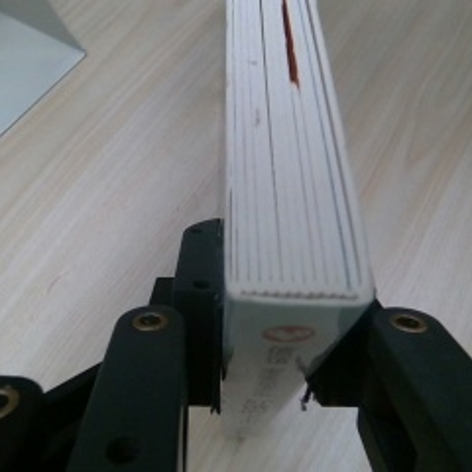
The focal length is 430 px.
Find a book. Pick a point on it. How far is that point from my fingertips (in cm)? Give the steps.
Where the fingertips would meet: pixel (256, 264), depth ≈ 11.4 cm
Book: pixel (299, 282), depth ≈ 6.1 cm
Ahead = object depth - fingertip depth = 6.1 - 11.4 = -5.3 cm
Right of the fingertips ≈ 0.2 cm
Down from the fingertips ≈ -0.1 cm
Distance = √(ahead² + right² + down²) = √((-5.3)² + 0.2² + (-0.1)²) = 5.3 cm
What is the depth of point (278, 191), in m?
0.069
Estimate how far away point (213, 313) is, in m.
0.081
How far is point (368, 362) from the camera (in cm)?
7.5
